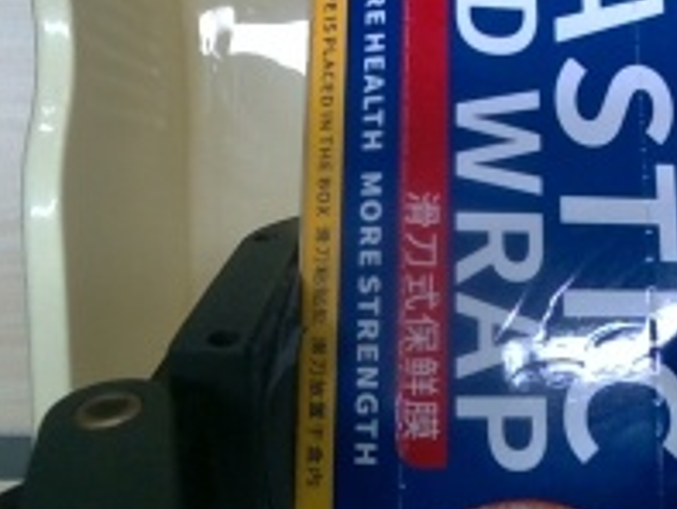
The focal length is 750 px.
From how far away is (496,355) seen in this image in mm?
85

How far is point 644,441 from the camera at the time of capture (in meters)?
0.083

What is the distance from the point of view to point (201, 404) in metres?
0.074

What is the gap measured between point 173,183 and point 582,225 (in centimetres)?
26.1

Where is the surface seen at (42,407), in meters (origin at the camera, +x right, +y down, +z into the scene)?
(-0.074, 0.039, 0.201)

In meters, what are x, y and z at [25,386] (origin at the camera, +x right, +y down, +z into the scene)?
(-0.140, 0.060, 0.360)

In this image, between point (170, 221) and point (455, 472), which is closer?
point (455, 472)

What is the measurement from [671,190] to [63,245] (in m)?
0.156

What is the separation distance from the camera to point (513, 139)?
9.0cm

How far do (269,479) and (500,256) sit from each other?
0.036 meters

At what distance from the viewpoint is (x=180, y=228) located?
0.338 meters

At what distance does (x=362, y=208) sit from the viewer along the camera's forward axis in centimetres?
9.0

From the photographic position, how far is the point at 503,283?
87mm

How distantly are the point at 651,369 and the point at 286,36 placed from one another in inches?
11.42

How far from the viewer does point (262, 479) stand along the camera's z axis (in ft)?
0.249

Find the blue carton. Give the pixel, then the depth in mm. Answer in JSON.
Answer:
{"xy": [530, 239], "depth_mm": 88}

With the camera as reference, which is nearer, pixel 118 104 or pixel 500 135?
pixel 500 135

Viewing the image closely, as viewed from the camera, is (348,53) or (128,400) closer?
(128,400)
